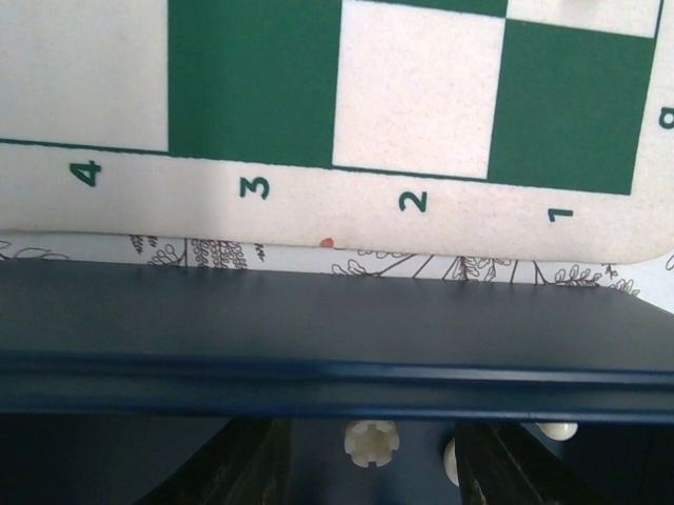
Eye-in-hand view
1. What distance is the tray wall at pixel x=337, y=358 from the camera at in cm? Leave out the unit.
6.3
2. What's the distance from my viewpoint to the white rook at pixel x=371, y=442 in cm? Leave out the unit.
9.0
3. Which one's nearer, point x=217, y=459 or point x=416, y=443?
point x=217, y=459
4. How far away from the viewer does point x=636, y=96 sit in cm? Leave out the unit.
10.5
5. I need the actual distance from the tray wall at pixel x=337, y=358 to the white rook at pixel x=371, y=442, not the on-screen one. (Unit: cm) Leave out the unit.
3.7
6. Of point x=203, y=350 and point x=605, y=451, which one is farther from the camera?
point x=605, y=451
